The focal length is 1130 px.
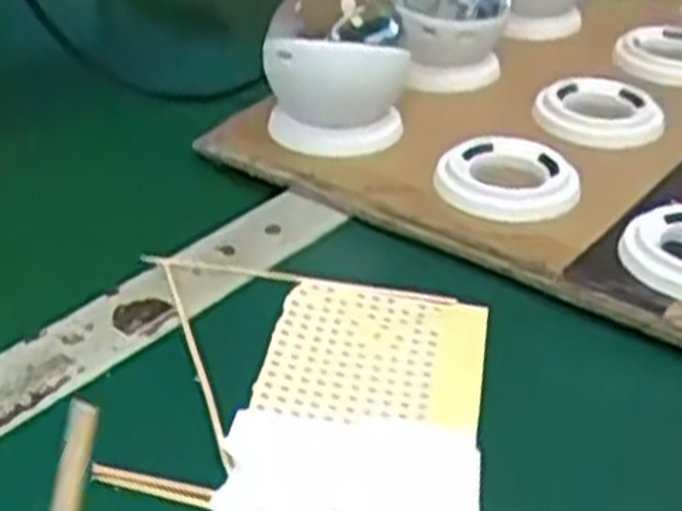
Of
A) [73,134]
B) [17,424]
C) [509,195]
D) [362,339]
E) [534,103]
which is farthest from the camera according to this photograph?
[73,134]

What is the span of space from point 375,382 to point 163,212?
11.20 inches

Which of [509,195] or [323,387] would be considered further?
[509,195]

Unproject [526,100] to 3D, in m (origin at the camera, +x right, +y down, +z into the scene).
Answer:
(0.109, -0.091, 0.668)

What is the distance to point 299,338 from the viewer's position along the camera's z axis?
49.4cm

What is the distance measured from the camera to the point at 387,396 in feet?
1.523

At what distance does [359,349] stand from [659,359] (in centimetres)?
13.2

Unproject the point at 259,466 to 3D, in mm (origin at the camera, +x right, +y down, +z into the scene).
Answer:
(-30, 77, 413)

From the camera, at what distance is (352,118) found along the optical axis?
2.163 feet

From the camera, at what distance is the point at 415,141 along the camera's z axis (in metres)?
0.636

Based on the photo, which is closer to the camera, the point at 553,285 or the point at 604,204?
the point at 553,285

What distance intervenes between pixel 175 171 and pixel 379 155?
0.426 feet

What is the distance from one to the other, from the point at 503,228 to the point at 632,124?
0.529ft

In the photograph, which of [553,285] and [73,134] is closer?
[553,285]

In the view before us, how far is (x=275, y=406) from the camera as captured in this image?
458 mm

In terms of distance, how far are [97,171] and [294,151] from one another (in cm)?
17.0

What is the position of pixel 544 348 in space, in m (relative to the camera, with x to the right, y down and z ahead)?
(0.090, 0.041, 0.502)

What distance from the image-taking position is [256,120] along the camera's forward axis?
0.649m

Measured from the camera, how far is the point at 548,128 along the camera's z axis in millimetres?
672

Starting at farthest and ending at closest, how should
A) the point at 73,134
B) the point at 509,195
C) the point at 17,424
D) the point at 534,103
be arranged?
the point at 73,134
the point at 534,103
the point at 509,195
the point at 17,424

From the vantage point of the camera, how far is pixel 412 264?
1.931ft

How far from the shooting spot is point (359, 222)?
0.593 m

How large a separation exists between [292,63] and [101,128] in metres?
0.171
